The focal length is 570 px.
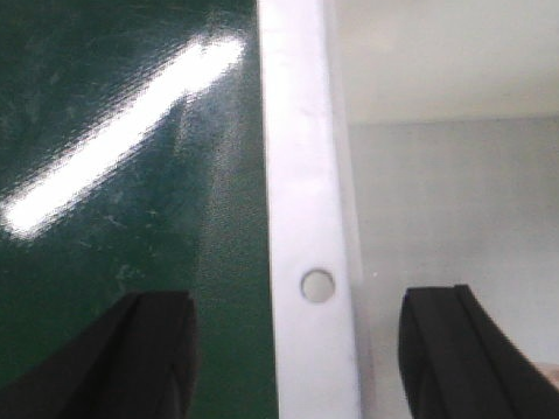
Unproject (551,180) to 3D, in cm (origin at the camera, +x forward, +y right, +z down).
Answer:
(33.6, 16.0, -1.7)

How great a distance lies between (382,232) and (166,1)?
210 millimetres

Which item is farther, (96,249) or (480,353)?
(96,249)

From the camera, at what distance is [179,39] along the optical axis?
14.82 inches

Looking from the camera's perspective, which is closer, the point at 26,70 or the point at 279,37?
the point at 279,37

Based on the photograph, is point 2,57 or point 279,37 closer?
point 279,37

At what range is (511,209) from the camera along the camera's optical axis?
1.092ft

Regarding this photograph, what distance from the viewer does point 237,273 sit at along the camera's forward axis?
334mm

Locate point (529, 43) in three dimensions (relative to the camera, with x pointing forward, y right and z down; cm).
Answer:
(26.4, 11.7, -7.7)

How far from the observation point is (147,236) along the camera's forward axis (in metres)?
0.34

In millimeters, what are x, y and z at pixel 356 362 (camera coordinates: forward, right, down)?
(104, 14, 27)

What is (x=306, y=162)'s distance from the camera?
0.369ft

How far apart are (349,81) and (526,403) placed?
0.21 m

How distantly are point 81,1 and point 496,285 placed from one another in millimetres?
317

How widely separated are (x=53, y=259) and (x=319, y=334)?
269 millimetres

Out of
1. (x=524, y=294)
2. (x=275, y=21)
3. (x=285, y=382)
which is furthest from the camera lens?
(x=524, y=294)

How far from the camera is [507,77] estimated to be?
29.7 cm

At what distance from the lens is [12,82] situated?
1.204 ft

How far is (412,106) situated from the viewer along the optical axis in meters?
0.32

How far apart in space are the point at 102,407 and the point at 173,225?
0.862 feet

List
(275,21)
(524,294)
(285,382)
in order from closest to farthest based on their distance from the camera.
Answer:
(285,382)
(275,21)
(524,294)

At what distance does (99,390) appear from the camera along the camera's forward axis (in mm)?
85

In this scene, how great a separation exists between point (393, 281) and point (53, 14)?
277mm
